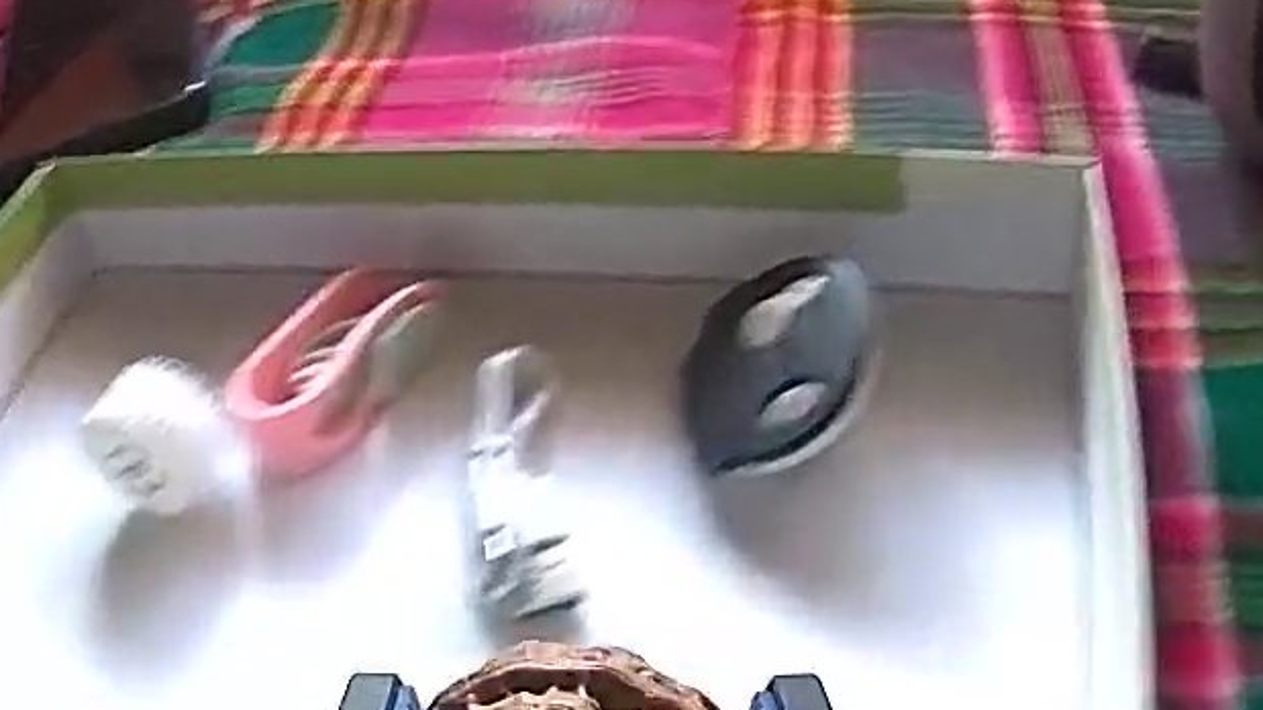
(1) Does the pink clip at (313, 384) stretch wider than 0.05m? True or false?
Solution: false
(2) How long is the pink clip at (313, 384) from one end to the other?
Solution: 0.048m
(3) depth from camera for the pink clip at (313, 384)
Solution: 0.239m
